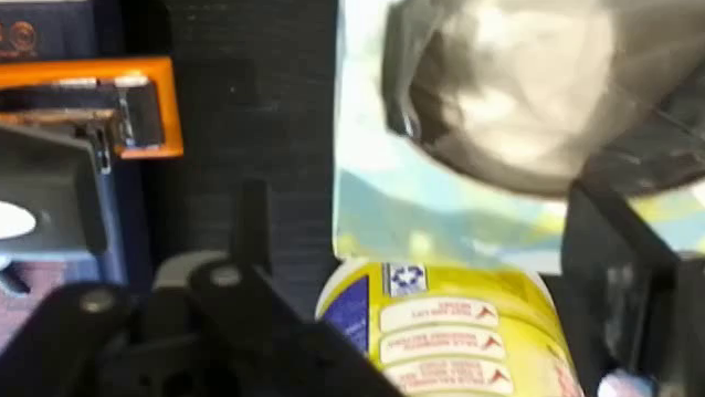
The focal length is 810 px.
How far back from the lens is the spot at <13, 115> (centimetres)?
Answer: 25.0 centimetres
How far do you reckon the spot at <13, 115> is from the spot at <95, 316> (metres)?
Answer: 0.164 metres
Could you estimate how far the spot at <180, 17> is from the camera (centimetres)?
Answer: 31.0 centimetres
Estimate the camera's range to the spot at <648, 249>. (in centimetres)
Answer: 14.0 centimetres
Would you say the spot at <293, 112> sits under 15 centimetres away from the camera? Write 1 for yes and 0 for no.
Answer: 0
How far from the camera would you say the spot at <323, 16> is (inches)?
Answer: 12.2 inches
